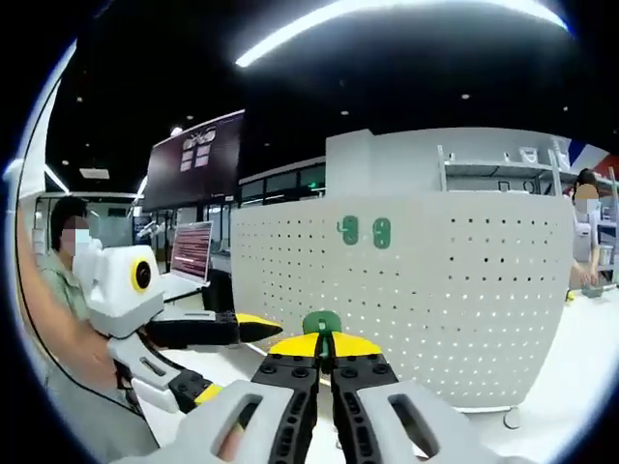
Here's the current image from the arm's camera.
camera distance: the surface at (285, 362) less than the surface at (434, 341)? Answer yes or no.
yes

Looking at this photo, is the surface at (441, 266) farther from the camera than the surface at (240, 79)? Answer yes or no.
no

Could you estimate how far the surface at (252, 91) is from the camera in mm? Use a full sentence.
Along the camera's viewing axis, the surface at (252, 91) is 1908 millimeters out.

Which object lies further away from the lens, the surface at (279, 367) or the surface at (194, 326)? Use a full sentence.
Of the surface at (279, 367) and the surface at (194, 326), the more distant from the viewpoint is the surface at (194, 326).

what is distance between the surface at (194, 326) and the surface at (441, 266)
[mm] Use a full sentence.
The surface at (441, 266) lies at a distance from the surface at (194, 326) of about 297 millimeters.

